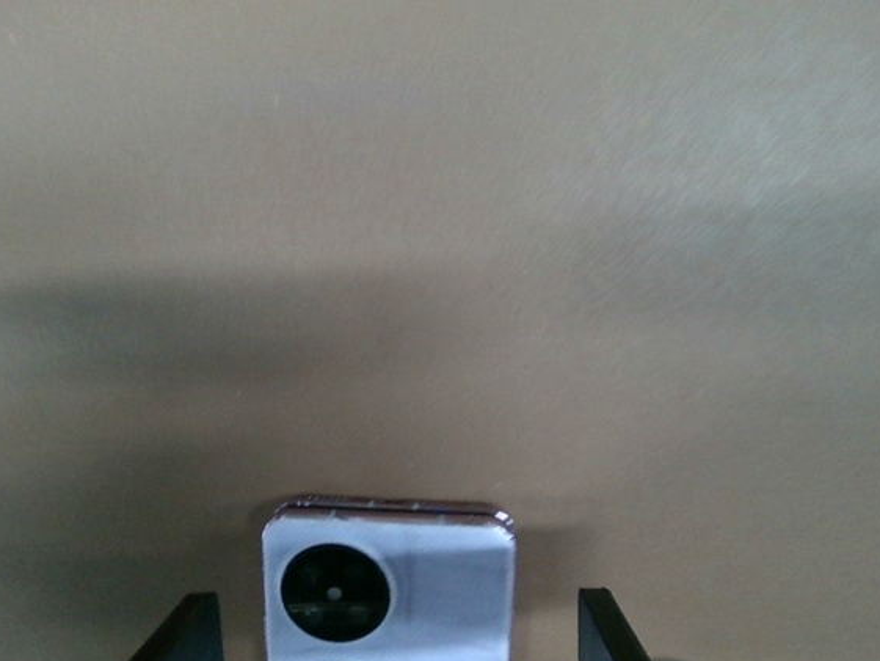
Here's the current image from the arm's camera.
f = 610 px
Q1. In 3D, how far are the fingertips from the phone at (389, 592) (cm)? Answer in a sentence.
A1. The distance from the fingertips to the phone at (389, 592) is 0.7 centimeters.

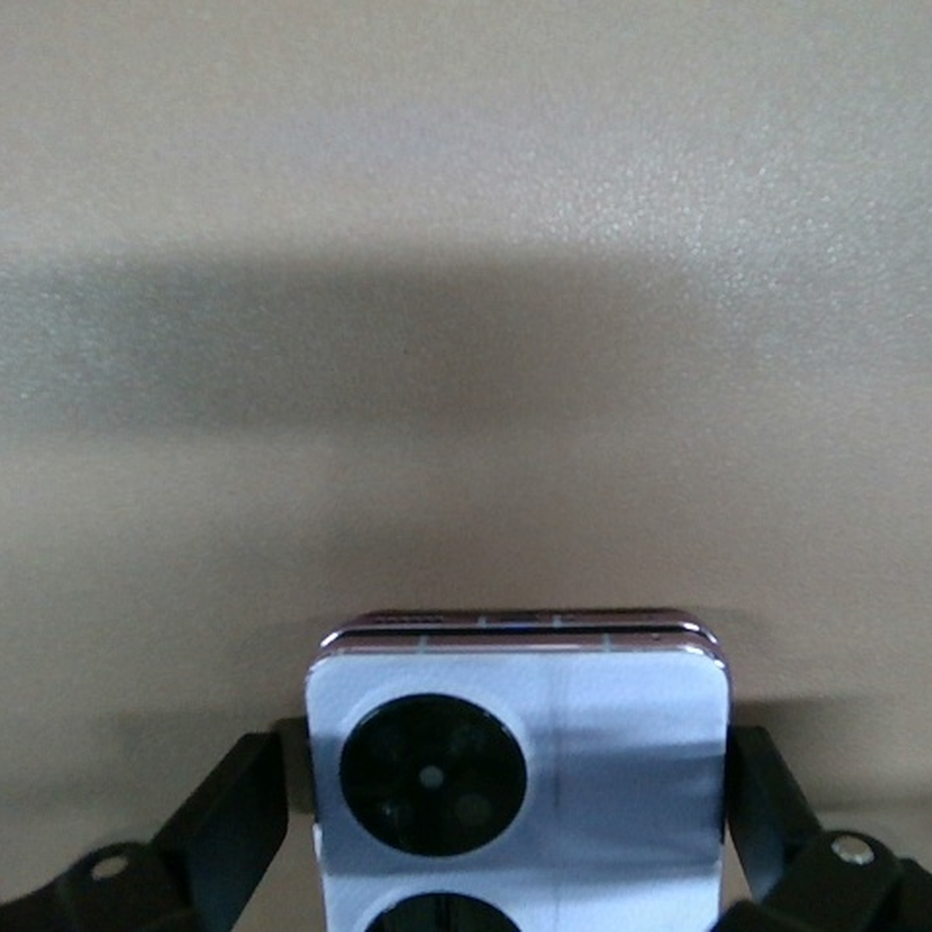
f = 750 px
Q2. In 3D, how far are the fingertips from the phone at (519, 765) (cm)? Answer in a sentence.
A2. The distance from the fingertips to the phone at (519, 765) is 3.3 centimeters.

